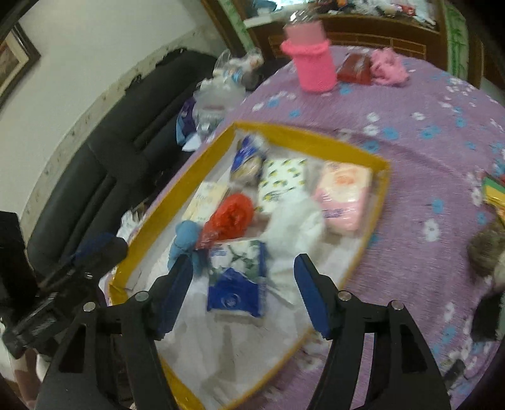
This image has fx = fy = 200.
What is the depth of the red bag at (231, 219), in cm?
20.3
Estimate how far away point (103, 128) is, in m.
0.78
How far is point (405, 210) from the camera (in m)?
0.15
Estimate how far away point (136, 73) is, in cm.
88.8
